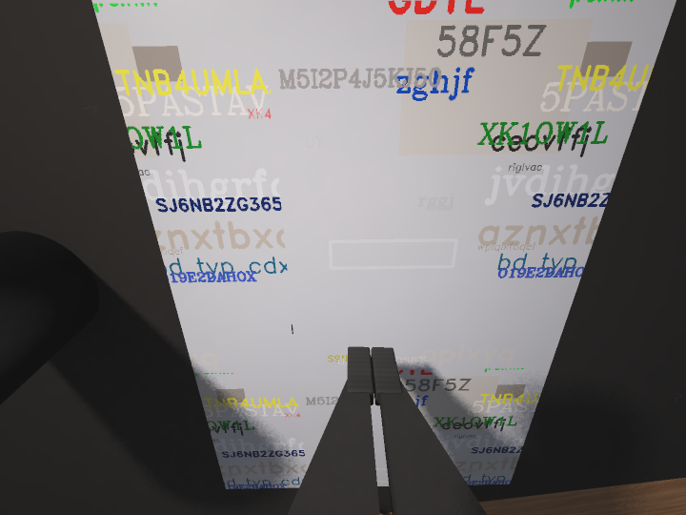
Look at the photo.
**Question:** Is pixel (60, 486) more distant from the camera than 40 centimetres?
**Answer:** no

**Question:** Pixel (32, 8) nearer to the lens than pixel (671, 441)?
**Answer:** yes

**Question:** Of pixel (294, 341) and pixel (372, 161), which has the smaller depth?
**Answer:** pixel (372, 161)

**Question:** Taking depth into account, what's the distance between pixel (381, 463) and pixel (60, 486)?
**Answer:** 23.4 centimetres

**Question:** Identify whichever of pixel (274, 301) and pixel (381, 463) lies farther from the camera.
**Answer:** pixel (381, 463)

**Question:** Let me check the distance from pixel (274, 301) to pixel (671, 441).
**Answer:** 28.3 centimetres

